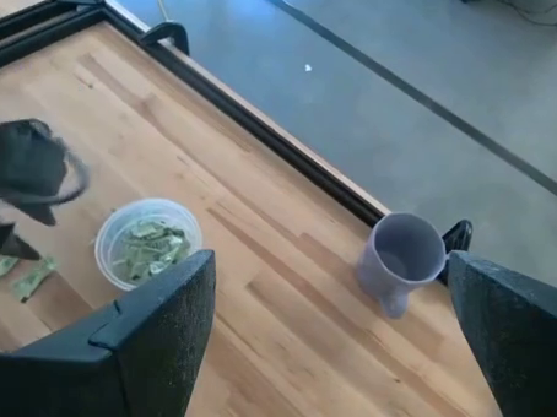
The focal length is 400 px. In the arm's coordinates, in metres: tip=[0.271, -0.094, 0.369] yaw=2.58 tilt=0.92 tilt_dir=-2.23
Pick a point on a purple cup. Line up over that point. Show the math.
Purple cup: pixel (400, 260)
Going straight down, the gripper lands at: (269, 398)
Error right in the picture ≈ 0.158 m
Error up in the picture ≈ 0.158 m
Picture right, in the arm's axes = (cos(yaw), sin(yaw)) = (cos(2.58), sin(2.58)) = (-0.846, 0.533)
Picture up, in the arm's axes = (-sin(yaw), cos(yaw)) = (-0.533, -0.846)
Move = error right · picture right + error up · picture up = 0.158 · (-0.846, 0.533) + 0.158 · (-0.533, -0.846) = (-0.218, -0.049) m
New position = tip + move = (0.271, -0.094) + (-0.218, -0.049) = (0.053, -0.143) m
Distance to move = √((-0.218)² + (-0.049)²) = 0.223 m
Lined up before the move (within 0.02 m)? 0.223 ≥ 0.02, so no
